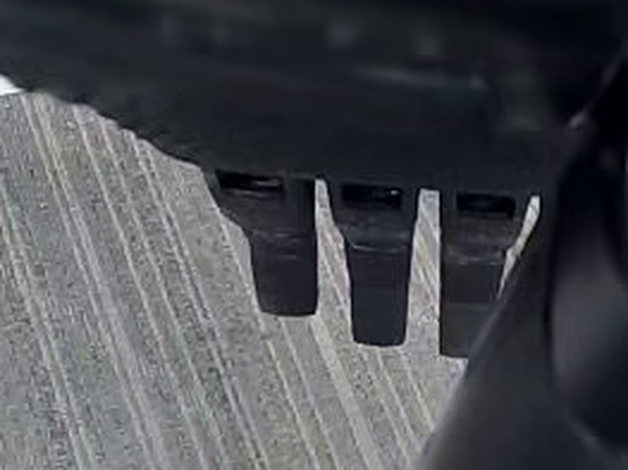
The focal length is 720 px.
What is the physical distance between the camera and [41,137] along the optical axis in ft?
2.458

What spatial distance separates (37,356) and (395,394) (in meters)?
0.293

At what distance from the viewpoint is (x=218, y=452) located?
629mm

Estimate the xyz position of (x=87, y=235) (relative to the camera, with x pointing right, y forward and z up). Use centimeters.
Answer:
(-18.9, 71.0, -0.5)

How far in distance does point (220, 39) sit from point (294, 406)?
24.19 inches

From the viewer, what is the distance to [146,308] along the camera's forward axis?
682mm

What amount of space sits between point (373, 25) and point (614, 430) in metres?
0.033

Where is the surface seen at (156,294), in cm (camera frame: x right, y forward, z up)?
(-13.2, 68.8, -5.5)

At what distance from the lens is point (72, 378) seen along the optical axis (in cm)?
65.3

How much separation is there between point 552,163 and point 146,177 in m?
0.694

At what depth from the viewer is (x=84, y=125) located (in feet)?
2.484

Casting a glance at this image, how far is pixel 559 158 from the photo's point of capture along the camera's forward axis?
6.5 cm

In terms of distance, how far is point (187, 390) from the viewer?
2.138 ft

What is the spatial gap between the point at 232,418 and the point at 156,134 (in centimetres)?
59.1

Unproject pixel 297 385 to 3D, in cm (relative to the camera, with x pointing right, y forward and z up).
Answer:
(-1.5, 65.7, -13.4)

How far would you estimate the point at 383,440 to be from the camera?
0.637 meters

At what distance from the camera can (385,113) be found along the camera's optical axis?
6.3cm

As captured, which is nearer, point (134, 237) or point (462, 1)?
point (462, 1)

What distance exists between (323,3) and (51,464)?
25.01 inches
